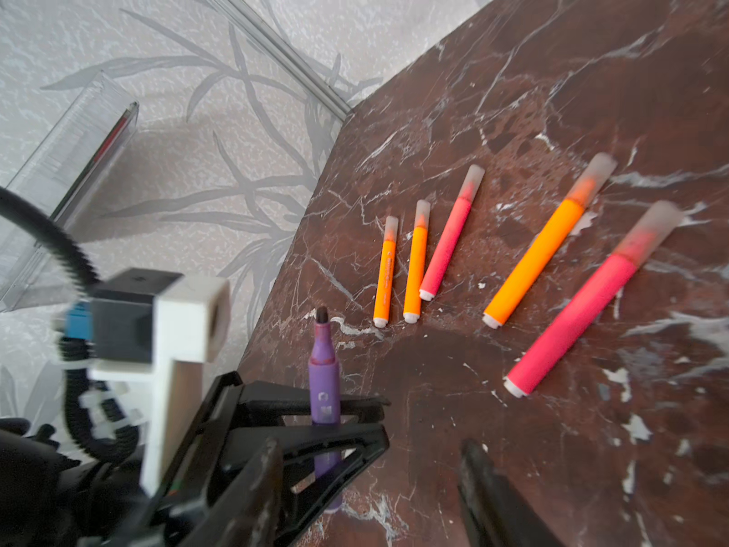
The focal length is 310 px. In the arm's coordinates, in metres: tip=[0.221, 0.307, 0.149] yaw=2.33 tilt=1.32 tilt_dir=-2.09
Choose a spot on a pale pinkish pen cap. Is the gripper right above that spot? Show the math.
Pale pinkish pen cap: pixel (391, 229)
Spot straight below the gripper: (555, 497)
Gap right in the image ~ -0.082 m
Gap up in the image ~ 0.262 m
Image right, in the arm's axes = (cos(yaw), sin(yaw)) = (cos(2.33), sin(2.33)) = (-0.688, 0.725)
Image up, in the arm's axes = (-sin(yaw), cos(yaw)) = (-0.725, -0.688)
Move = gap right * image right + gap up * image up = -0.082 * (-0.688, 0.725) + 0.262 * (-0.725, -0.688) = (-0.134, -0.240) m
New position = tip + move = (0.221, 0.307) + (-0.134, -0.240) = (0.087, 0.067) m
Length of the move = sqrt((-0.134)**2 + (-0.240)**2) = 0.275 m
Lined up (within 0.02 m)? 0.275 >= 0.02, so no
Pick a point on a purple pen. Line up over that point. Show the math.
Purple pen: pixel (324, 371)
Spot straight below the gripper: (555, 497)
Gap right in the image ~ -0.040 m
Gap up in the image ~ 0.042 m
Image right, in the arm's axes = (cos(yaw), sin(yaw)) = (cos(2.33), sin(2.33)) = (-0.688, 0.725)
Image up, in the arm's axes = (-sin(yaw), cos(yaw)) = (-0.725, -0.688)
Move = gap right * image right + gap up * image up = -0.040 * (-0.688, 0.725) + 0.042 * (-0.725, -0.688) = (-0.003, -0.058) m
New position = tip + move = (0.221, 0.307) + (-0.003, -0.058) = (0.218, 0.249) m
Length of the move = sqrt((-0.003)**2 + (-0.058)**2) = 0.058 m
Lined up to begin with (within 0.02 m)? 0.058 >= 0.02, so no
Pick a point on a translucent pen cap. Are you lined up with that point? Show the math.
Translucent pen cap: pixel (661, 217)
Spot straight below the gripper: (555, 497)
Gap right in the image ~ 0.110 m
Gap up in the image ~ 0.111 m
Image right, in the arm's axes = (cos(yaw), sin(yaw)) = (cos(2.33), sin(2.33)) = (-0.688, 0.725)
Image up, in the arm's axes = (-sin(yaw), cos(yaw)) = (-0.725, -0.688)
Move = gap right * image right + gap up * image up = 0.110 * (-0.688, 0.725) + 0.111 * (-0.725, -0.688) = (-0.156, 0.003) m
New position = tip + move = (0.221, 0.307) + (-0.156, 0.003) = (0.065, 0.310) m
Length of the move = sqrt((-0.156)**2 + 0.003**2) = 0.156 m
Lined up (within 0.02 m)? 0.156 >= 0.02, so no
